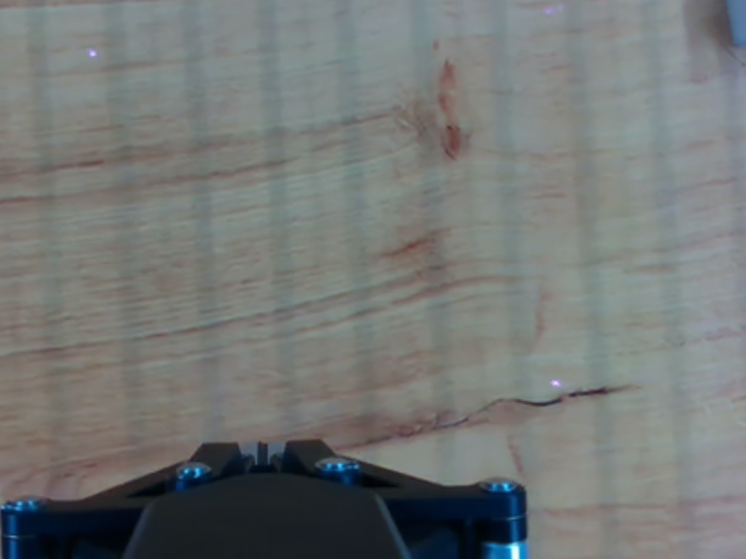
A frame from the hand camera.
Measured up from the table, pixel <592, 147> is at 0.0 cm.
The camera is 42.0 cm above the table.
